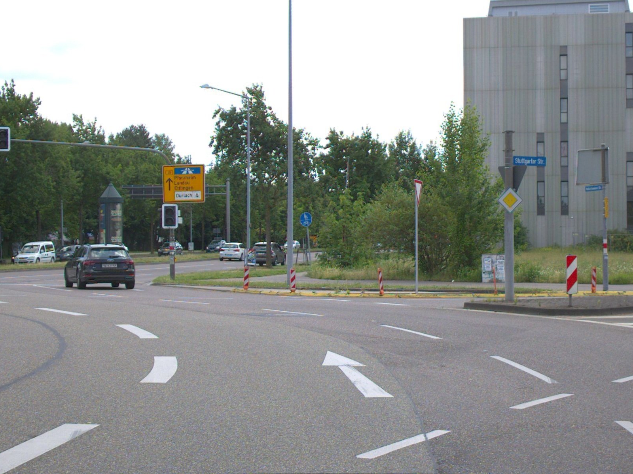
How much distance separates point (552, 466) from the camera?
8.48 meters

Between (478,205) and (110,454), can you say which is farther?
(478,205)

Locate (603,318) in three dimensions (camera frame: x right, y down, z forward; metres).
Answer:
(5.13, 1.44, 24.21)

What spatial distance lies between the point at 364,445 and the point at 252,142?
69069 millimetres

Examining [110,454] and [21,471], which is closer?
[21,471]

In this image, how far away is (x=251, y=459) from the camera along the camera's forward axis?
853 centimetres

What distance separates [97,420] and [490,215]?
40.1 metres

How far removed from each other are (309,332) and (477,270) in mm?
30257

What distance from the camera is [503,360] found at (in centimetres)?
1562

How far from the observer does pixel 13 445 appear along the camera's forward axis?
8889mm

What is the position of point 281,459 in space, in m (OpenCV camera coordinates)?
(-0.22, 1.40, 8.56)

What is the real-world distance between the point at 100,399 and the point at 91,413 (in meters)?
1.04

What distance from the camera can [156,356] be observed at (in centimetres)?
1535

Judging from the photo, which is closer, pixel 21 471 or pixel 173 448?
pixel 21 471

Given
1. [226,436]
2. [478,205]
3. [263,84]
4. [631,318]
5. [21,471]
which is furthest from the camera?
[263,84]

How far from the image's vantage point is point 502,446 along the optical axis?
918 centimetres

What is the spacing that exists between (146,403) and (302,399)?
54.1 inches

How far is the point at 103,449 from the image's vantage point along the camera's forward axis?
879 cm

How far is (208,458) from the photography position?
848 centimetres

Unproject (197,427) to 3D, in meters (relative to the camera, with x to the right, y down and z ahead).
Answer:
(-0.86, 1.36, 9.73)

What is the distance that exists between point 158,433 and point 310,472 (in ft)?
5.57

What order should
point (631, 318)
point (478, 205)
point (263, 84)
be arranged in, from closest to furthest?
point (631, 318)
point (478, 205)
point (263, 84)

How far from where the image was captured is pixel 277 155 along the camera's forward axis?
7743 centimetres
